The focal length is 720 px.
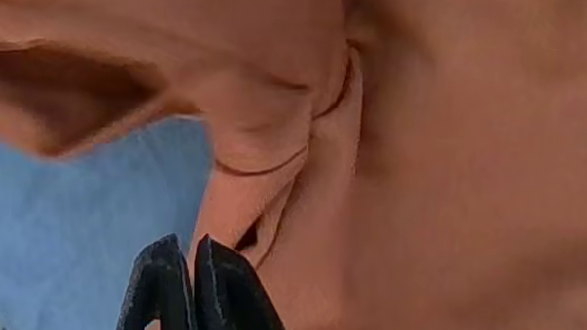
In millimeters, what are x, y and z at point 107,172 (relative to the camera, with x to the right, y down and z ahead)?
(-56, 2, 214)

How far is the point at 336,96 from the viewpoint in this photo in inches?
7.47

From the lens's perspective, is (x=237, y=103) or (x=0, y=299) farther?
(x=0, y=299)

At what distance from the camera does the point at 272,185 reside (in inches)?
7.08

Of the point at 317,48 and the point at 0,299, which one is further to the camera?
the point at 0,299

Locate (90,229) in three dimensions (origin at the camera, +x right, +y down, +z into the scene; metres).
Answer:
(-0.064, 0.020, 0.221)

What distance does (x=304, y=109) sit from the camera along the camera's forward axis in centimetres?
18.0

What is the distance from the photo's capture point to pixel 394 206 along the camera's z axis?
7.96 inches

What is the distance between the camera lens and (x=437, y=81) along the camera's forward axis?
0.196m

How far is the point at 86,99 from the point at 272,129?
58mm

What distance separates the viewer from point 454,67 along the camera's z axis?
0.638 ft

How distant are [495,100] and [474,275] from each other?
0.148 ft

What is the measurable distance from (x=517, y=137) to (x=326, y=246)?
0.054m

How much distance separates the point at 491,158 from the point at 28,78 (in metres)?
0.126

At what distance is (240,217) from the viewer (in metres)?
0.179

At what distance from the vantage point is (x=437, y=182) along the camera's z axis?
0.201 m

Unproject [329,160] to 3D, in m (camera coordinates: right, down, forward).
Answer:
(0.008, -0.001, 0.192)

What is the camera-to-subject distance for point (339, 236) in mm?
200
